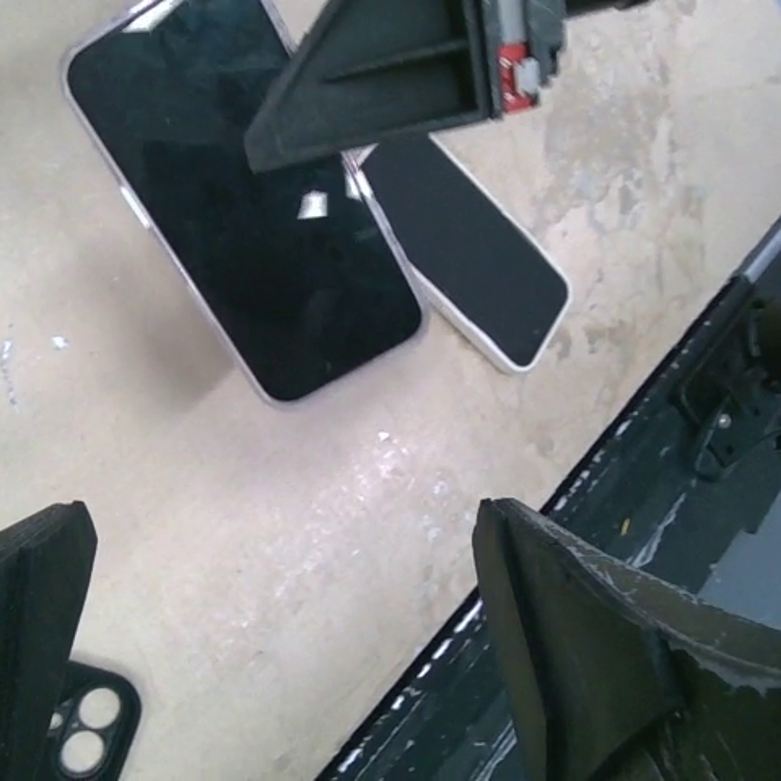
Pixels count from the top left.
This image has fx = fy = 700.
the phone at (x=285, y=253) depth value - 257 mm
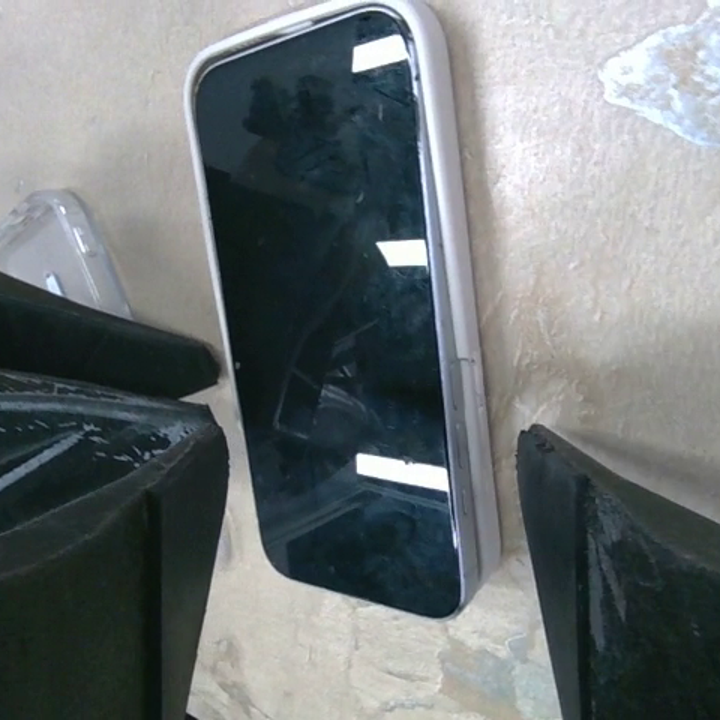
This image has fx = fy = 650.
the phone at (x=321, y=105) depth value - 149 mm
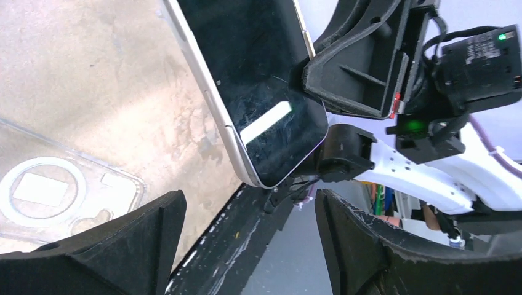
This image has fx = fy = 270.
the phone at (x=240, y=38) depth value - 124 mm
